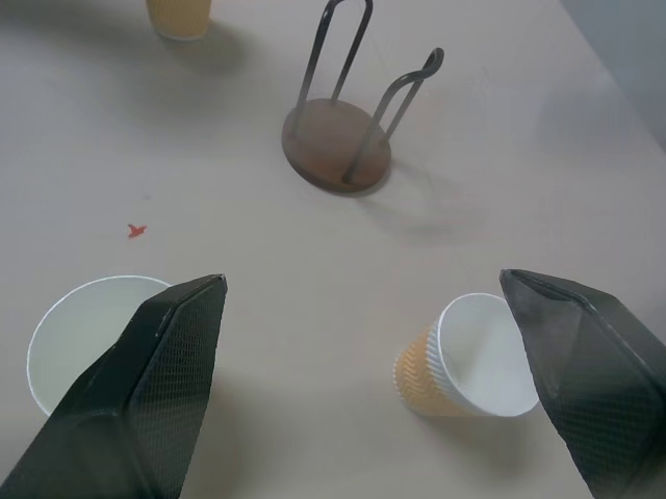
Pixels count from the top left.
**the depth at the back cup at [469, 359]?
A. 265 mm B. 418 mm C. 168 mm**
A.

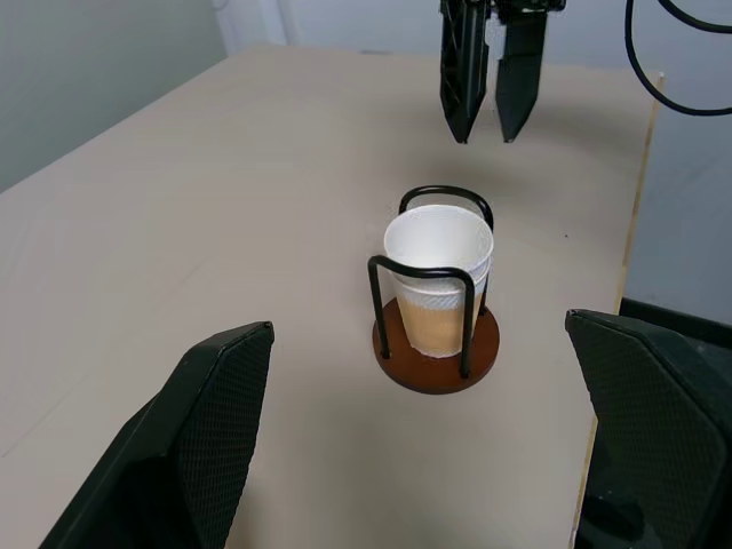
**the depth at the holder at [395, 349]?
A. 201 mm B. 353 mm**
B.

